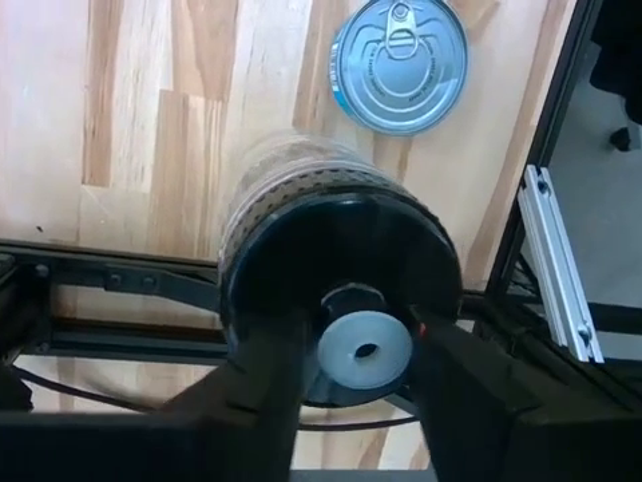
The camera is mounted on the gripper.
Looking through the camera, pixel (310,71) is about 0.288m away.
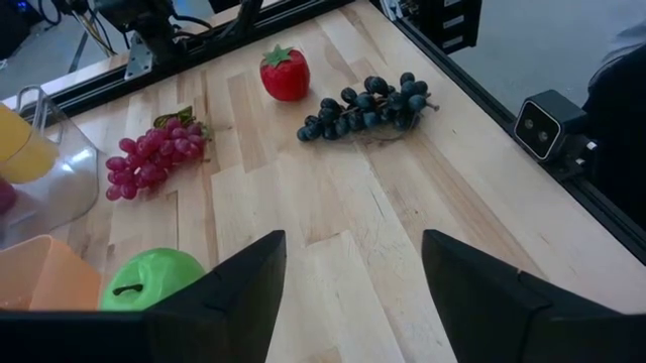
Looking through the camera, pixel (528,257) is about 0.256m away.
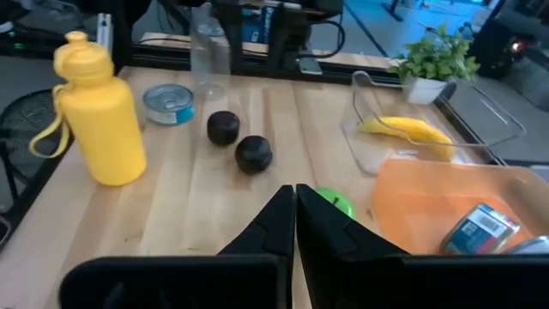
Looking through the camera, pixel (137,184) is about 0.386m away.
